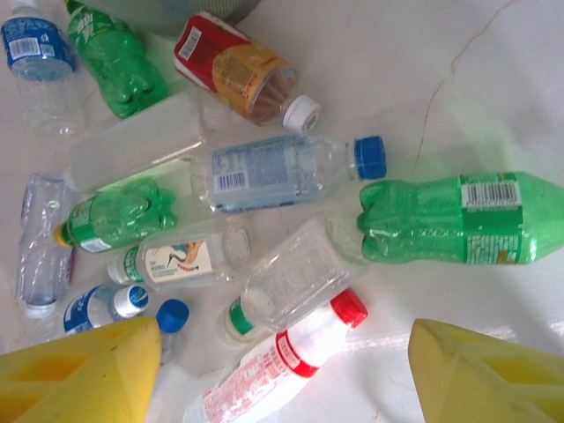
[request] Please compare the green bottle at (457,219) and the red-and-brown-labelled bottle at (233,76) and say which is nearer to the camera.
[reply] green bottle
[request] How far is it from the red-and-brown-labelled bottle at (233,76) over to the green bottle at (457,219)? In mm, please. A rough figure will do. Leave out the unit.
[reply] 194
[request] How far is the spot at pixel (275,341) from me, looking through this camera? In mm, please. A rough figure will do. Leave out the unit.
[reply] 298
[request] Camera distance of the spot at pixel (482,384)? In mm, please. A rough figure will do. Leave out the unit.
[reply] 62
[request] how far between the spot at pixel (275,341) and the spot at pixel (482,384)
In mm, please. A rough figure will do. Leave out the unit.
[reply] 253
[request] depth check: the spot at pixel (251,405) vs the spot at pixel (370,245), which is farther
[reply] spot at pixel (251,405)
